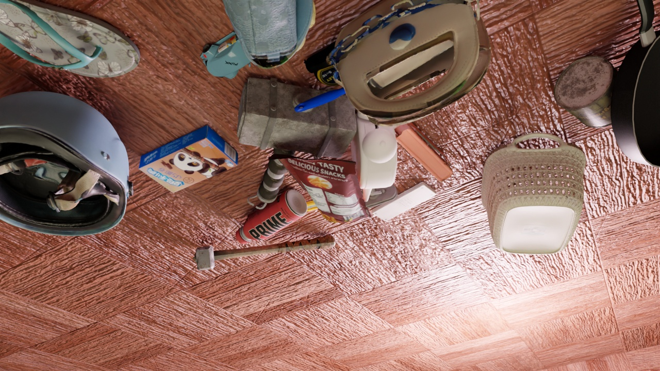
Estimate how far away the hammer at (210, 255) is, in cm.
107.4
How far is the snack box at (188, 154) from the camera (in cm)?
83.6
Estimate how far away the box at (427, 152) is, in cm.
85.4
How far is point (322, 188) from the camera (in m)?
0.741
